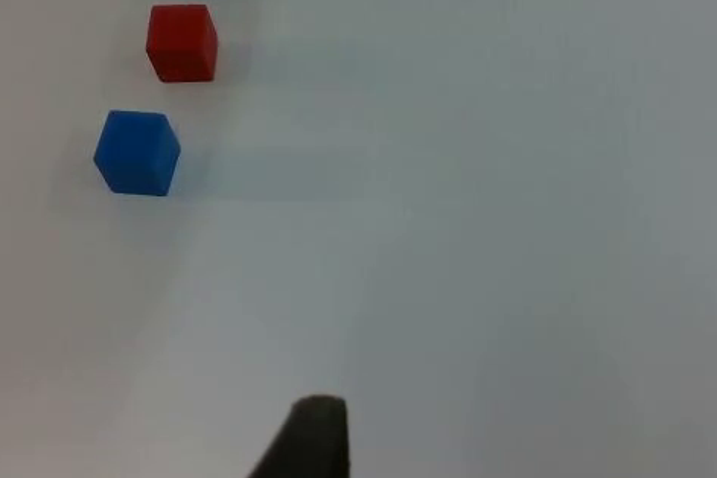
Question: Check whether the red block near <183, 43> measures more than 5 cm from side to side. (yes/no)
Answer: no

